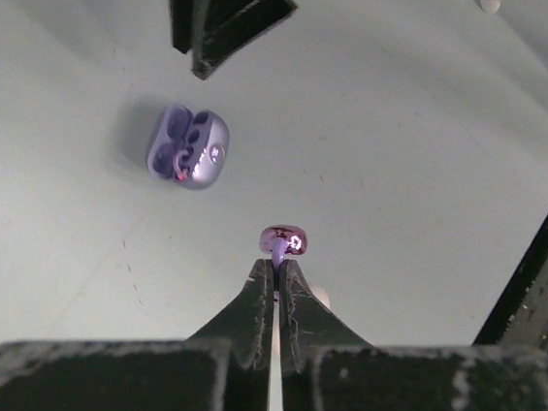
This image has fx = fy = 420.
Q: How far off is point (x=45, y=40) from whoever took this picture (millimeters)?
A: Approx. 329 mm.
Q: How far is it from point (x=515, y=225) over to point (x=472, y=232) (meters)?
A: Approx. 0.056 m.
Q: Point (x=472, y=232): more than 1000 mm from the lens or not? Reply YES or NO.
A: NO.
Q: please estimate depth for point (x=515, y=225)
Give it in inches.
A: Approx. 17.0 in.
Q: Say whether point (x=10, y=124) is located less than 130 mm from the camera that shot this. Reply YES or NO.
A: NO.
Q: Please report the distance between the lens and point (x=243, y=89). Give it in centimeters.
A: Approx. 36.9 cm.
